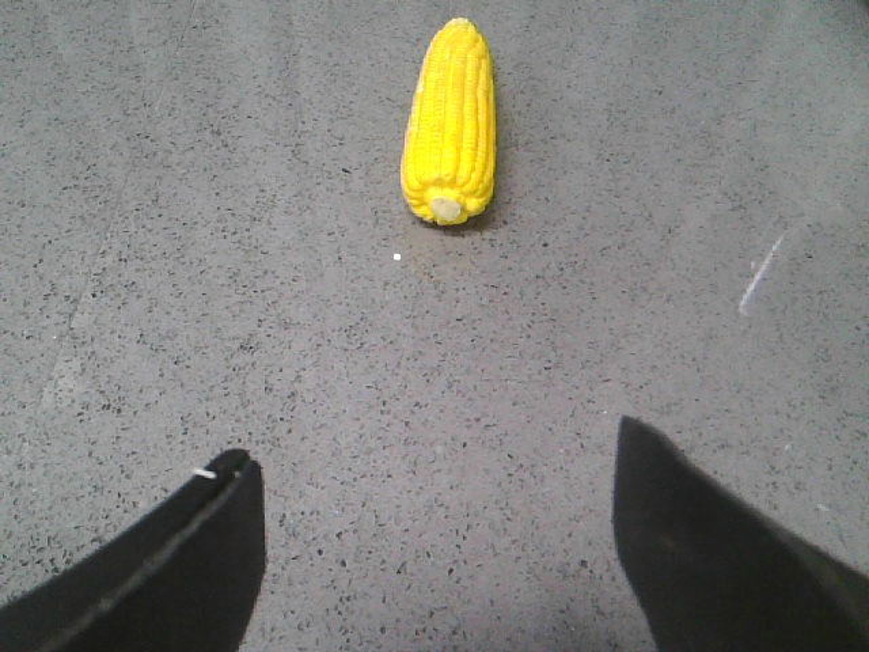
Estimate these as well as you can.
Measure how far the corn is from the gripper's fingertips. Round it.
25 centimetres
